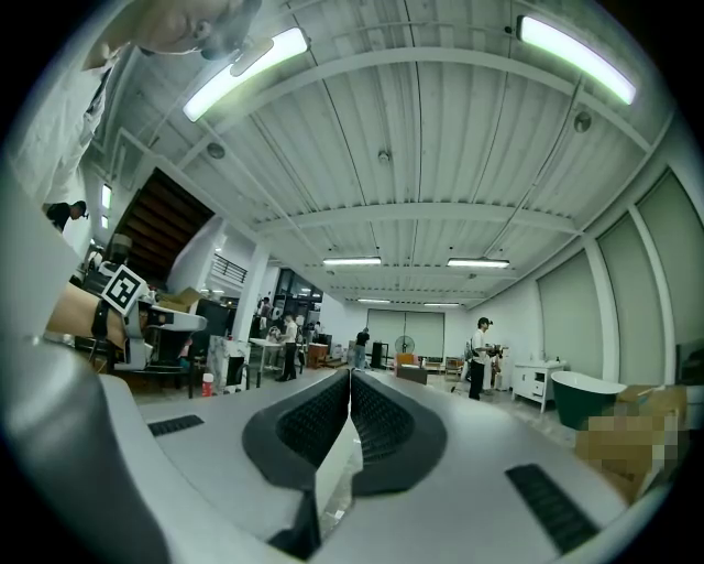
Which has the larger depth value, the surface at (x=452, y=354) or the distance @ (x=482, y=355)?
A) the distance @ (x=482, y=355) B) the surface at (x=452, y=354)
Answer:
B
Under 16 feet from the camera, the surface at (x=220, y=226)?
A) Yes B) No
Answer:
A
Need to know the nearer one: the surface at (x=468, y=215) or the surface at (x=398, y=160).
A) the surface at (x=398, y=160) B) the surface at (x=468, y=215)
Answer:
A
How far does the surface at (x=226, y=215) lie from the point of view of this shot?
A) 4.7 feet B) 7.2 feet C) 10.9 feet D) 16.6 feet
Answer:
B
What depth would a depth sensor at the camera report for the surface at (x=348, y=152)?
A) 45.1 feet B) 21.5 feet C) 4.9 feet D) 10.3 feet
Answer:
C
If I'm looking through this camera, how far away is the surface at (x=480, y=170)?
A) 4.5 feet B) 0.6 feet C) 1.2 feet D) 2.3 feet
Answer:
A
